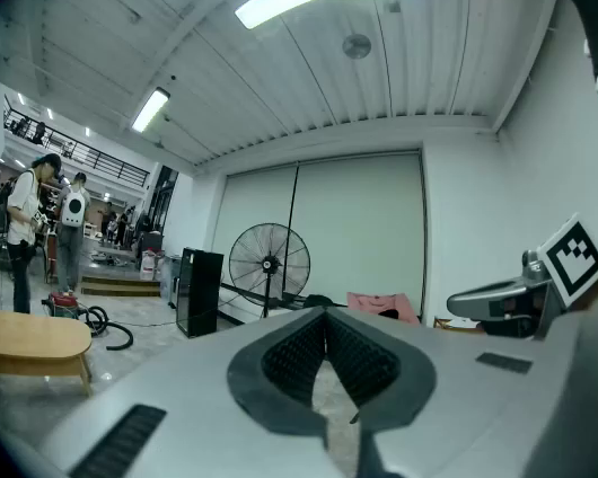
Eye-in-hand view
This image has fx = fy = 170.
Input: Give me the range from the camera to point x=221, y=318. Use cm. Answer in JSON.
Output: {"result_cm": 268.3}
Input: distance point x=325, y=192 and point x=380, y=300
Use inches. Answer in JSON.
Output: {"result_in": 61.3}
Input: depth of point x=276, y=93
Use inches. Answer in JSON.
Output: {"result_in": 63.6}
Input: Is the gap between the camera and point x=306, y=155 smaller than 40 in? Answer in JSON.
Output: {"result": false}
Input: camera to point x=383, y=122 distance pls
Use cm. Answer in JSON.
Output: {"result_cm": 169.9}
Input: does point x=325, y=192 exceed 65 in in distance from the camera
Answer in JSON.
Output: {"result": true}
